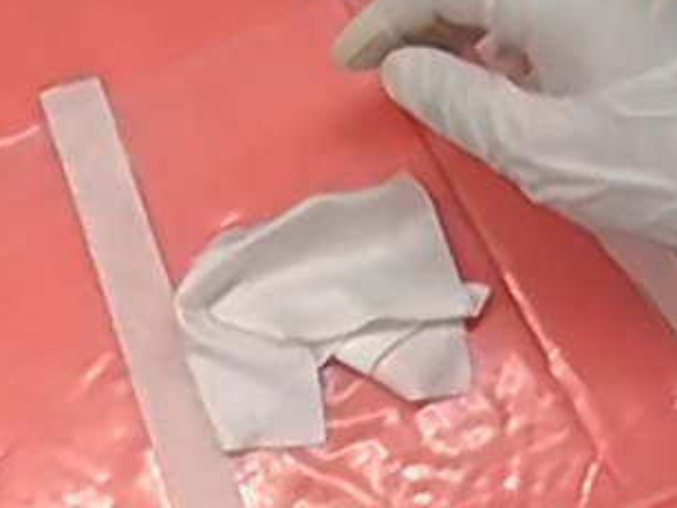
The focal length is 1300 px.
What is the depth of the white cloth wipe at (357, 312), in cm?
38.9
